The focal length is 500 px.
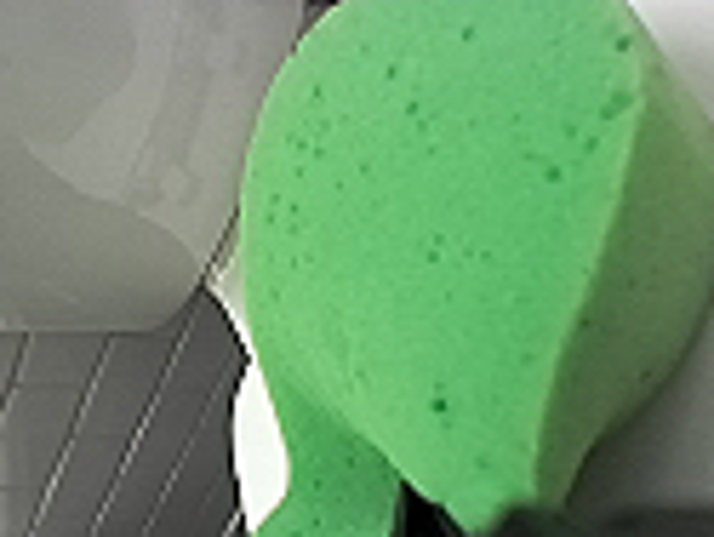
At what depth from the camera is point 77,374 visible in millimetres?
573

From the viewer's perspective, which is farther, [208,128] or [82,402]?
[82,402]

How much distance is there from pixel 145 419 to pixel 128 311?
0.36 metres

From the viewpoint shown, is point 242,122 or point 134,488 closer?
point 242,122

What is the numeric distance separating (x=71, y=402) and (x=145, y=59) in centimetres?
46.9

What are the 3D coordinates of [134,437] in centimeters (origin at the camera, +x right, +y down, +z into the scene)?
(-29.7, 22.5, 66.6)

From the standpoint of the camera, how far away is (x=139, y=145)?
0.29 meters

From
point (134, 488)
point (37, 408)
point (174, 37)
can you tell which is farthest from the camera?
point (134, 488)

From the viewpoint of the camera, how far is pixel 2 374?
1.727 feet

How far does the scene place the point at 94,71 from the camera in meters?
0.27

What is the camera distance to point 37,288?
1.032 ft

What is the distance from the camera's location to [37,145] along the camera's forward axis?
27.0 centimetres

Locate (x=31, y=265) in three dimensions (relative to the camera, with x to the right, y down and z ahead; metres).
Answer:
(-0.197, -0.002, 0.302)

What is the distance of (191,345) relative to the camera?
63.8cm

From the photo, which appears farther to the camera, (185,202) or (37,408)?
(37,408)

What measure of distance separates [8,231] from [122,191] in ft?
0.21

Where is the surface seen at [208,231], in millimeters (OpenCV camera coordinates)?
(-101, -25, 343)

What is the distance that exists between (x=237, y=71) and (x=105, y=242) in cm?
13.4

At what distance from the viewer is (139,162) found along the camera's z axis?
29.8 centimetres

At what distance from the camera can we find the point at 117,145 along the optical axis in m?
0.29

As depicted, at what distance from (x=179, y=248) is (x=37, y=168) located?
3.74 inches

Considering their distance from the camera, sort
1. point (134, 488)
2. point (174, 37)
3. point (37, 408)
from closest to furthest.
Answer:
point (174, 37)
point (37, 408)
point (134, 488)

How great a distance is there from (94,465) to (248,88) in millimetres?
578
